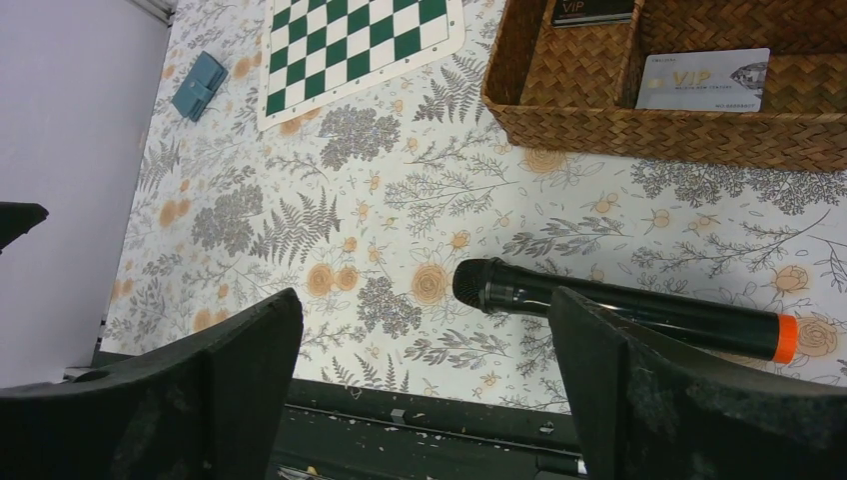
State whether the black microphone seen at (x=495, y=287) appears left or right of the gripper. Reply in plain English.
right

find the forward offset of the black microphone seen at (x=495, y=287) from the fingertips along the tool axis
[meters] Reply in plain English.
0.119m forward.

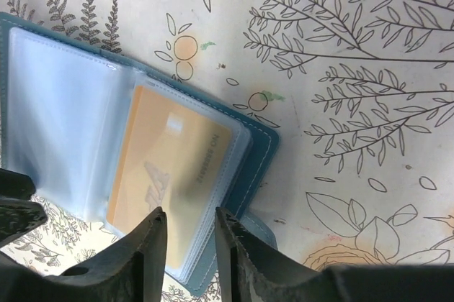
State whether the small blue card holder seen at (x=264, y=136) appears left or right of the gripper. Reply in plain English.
right

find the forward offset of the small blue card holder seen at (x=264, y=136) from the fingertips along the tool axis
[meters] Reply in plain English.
0.016m forward.

